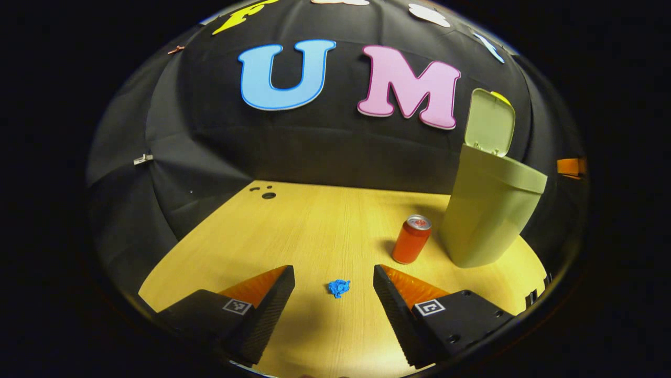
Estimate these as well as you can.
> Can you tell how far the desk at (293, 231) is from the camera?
Maybe 40.1 centimetres.
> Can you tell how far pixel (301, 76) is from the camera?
Maybe 39.4 centimetres.
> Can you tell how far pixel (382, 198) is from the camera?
Maybe 60.3 centimetres.
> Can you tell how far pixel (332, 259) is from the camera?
Maybe 32.4 centimetres.
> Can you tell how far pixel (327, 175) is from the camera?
Maybe 61.6 centimetres.
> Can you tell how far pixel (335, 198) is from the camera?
Maybe 58.4 centimetres.
